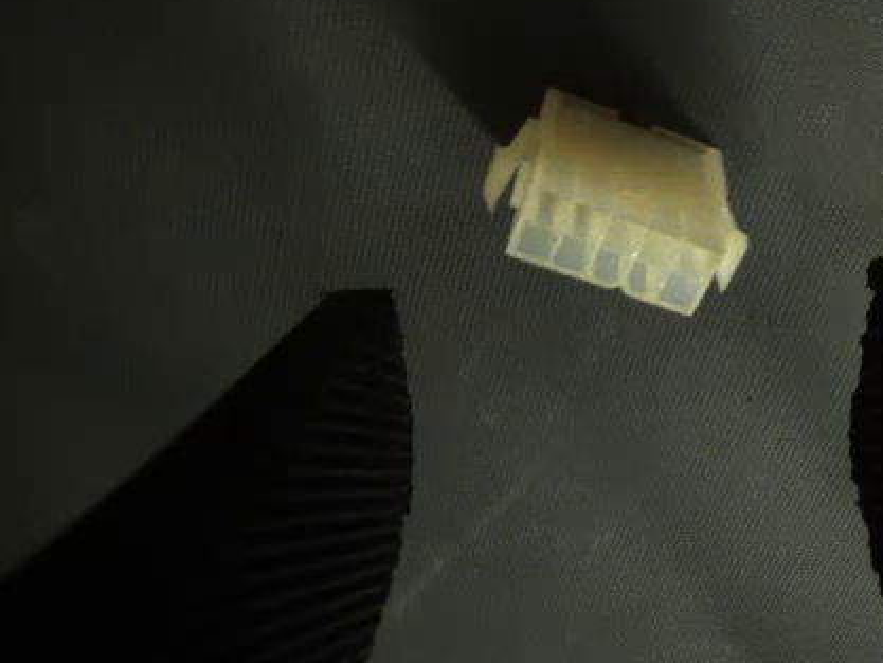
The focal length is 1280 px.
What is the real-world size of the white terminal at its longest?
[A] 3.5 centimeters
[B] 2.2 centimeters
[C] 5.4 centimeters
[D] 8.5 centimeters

A

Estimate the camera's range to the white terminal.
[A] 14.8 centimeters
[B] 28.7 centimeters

A

